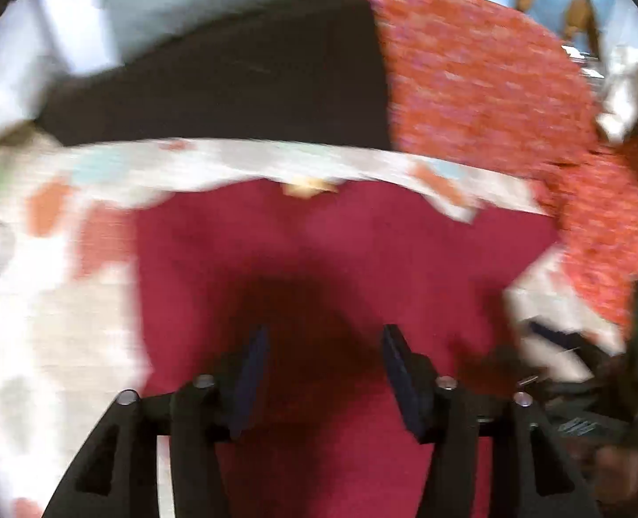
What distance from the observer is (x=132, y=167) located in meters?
0.260

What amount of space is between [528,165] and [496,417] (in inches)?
27.70

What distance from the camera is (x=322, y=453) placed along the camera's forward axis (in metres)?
0.153

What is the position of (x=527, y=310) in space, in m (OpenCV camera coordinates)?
(0.292, 0.070, 0.296)

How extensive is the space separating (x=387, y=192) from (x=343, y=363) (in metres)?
0.205

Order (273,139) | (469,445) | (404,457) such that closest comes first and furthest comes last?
1. (469,445)
2. (404,457)
3. (273,139)

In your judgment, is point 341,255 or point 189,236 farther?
point 341,255

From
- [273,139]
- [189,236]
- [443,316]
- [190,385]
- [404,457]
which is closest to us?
[190,385]

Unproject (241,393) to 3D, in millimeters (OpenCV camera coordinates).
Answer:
(-25, 43, 79)

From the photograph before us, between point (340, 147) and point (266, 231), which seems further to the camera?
point (340, 147)

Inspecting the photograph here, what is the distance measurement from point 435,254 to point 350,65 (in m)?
0.271

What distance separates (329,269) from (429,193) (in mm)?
229

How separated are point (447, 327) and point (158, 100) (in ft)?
1.442

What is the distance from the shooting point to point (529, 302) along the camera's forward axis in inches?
12.08

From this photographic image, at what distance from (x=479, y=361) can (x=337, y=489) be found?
0.176m

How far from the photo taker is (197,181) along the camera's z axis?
269mm

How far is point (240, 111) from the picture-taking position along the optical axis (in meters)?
0.321

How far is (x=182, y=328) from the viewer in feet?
0.554

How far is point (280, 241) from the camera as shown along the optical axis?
244 mm

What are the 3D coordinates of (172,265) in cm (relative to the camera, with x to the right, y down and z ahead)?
(-11.5, 0.4, 19.1)

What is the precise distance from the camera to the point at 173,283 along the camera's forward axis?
7.26 inches

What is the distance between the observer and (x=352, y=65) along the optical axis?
0.298 metres

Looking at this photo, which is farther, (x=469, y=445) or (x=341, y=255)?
(x=341, y=255)
